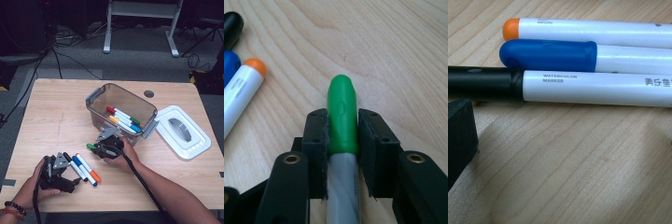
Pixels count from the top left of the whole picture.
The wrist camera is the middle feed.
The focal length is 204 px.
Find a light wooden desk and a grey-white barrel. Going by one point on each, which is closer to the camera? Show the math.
Light wooden desk: pixel (408, 56), depth ≈ 14.1 cm
Grey-white barrel: pixel (343, 188), depth ≈ 7.4 cm
Depths: 7.4 < 14.1
Closer to the camera: grey-white barrel
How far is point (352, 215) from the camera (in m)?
0.07
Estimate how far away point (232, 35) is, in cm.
13.6
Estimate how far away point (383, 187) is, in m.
0.07
